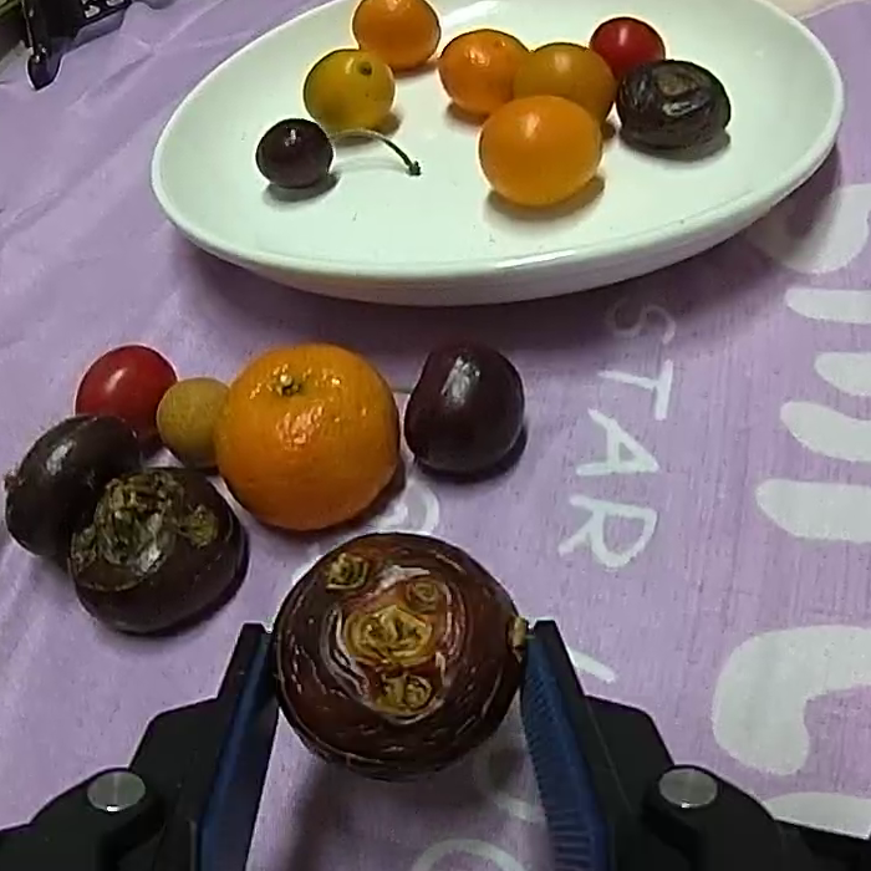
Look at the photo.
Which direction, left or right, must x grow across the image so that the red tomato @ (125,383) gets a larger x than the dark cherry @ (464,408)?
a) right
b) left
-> b
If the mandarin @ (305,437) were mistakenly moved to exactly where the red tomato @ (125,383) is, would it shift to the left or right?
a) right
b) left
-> b
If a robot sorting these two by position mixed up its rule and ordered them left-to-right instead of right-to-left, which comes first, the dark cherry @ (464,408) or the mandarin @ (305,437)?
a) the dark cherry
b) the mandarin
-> b
